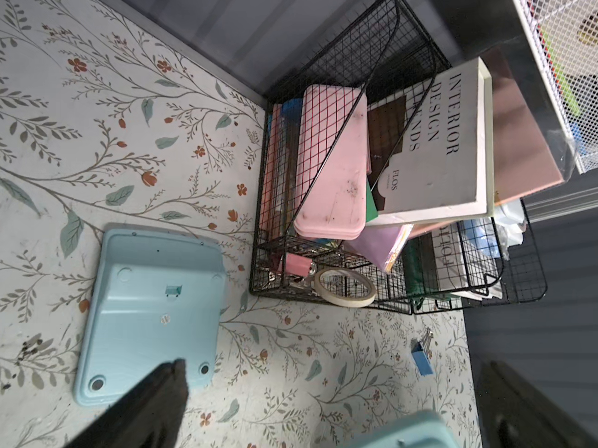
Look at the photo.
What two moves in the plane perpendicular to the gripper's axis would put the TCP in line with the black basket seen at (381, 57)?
Right by 7.9 cm and up by 6.0 cm.

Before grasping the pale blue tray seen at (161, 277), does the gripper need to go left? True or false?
True.

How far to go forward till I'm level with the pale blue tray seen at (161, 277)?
17.1 cm.

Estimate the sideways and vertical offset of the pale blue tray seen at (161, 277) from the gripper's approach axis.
Left by 15.9 cm and down by 10.6 cm.

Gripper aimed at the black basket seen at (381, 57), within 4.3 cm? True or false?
False.

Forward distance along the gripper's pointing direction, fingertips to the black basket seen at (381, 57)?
42.9 cm.

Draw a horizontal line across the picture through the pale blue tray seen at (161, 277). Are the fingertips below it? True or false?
True.

